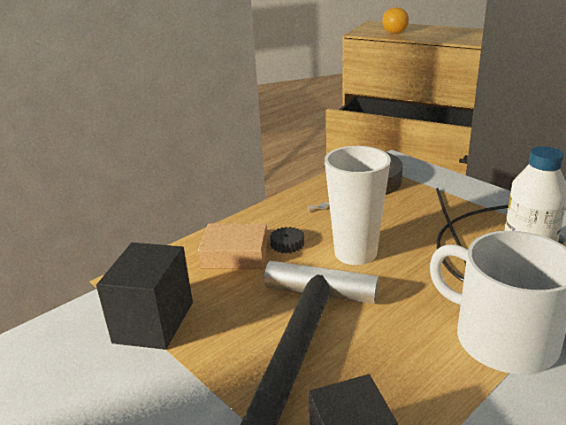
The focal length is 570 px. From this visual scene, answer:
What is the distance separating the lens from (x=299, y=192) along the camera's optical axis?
0.753 metres

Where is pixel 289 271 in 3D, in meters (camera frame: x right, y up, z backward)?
(0.007, -0.058, -0.558)

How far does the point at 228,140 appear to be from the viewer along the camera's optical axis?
42.23 inches

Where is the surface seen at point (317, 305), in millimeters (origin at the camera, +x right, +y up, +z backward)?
(31, -84, -514)

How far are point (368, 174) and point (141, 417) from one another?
0.944ft

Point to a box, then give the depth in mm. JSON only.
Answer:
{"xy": [233, 245], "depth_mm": 605}

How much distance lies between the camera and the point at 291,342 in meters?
0.470

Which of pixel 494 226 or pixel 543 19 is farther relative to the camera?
pixel 543 19

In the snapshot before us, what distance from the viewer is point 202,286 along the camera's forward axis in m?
0.586

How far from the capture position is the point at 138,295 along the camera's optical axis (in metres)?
0.481

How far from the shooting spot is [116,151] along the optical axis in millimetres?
927

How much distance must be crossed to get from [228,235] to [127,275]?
15.2cm

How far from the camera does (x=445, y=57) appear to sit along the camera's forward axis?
144.2 cm

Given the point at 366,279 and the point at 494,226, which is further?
the point at 494,226

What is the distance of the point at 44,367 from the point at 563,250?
45.1 cm

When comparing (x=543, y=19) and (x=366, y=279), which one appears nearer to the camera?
(x=366, y=279)

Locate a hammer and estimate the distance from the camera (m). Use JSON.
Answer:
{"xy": [301, 328], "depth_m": 0.485}

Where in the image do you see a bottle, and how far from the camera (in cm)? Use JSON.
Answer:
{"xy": [539, 195], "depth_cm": 53.6}

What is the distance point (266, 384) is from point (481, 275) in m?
0.187

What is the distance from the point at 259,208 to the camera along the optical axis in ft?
2.365
